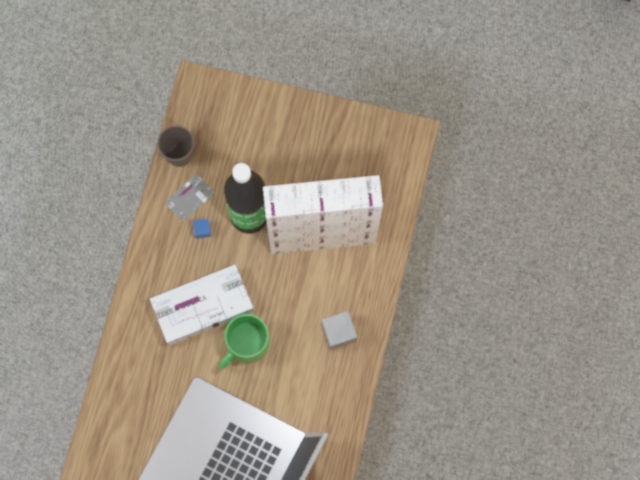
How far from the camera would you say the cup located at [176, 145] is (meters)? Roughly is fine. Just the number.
2.7
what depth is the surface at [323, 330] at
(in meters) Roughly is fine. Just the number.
2.6
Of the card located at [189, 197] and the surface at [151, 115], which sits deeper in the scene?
surface at [151, 115]
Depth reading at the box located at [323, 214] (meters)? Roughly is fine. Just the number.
2.4
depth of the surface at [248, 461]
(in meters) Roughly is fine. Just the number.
2.6
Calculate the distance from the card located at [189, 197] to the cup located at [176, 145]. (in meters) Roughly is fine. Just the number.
0.1
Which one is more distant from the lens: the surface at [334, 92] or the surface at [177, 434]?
surface at [334, 92]
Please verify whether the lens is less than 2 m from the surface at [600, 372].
No
